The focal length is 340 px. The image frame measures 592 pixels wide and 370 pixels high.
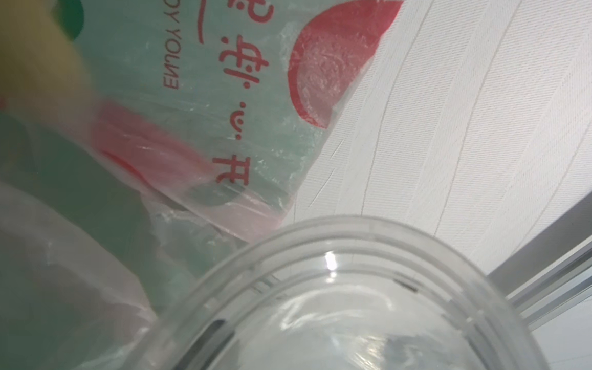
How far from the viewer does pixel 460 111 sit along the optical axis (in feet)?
1.225

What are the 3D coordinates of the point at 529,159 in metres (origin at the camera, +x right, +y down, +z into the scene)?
(0.270, -0.026, 0.361)

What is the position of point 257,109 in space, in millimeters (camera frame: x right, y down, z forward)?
(-15, -31, 149)

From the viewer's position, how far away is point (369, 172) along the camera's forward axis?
477 millimetres

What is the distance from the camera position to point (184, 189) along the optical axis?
15.6cm

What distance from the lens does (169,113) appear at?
15.1 cm

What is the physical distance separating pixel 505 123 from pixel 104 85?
0.377m

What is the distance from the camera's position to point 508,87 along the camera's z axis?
0.335 metres

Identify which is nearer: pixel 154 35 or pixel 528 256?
pixel 154 35

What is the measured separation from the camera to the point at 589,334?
1.380ft

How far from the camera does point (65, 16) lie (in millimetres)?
134

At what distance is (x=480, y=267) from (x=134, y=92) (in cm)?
47.4

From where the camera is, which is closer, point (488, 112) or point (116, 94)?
point (116, 94)

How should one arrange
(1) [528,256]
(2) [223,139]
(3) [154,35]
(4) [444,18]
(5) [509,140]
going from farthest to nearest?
(1) [528,256] → (5) [509,140] → (4) [444,18] → (2) [223,139] → (3) [154,35]

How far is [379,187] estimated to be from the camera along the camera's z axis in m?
0.480

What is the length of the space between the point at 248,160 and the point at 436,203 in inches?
14.08

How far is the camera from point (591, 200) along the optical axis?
348 mm

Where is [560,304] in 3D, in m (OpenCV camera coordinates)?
(0.307, 0.129, 0.373)

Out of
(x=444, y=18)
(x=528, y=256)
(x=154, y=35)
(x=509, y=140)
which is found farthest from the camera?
(x=528, y=256)

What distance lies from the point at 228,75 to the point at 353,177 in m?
0.371

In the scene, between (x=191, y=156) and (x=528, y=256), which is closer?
(x=191, y=156)

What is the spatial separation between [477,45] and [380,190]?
0.725ft

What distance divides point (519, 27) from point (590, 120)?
0.389ft
